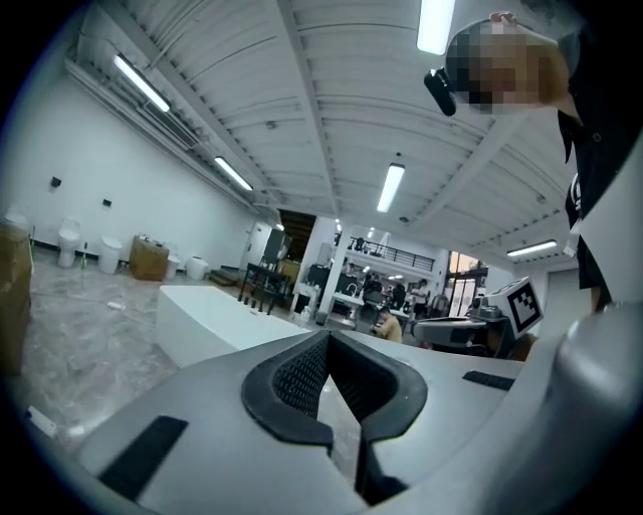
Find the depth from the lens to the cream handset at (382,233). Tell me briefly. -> I can't find the cream handset in this picture.
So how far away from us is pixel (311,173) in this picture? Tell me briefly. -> The camera depth at pixel (311,173) is 2.84 metres.
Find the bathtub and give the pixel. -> (212,317)
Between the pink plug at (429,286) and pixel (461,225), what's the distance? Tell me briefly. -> I can't find the pink plug in this picture.
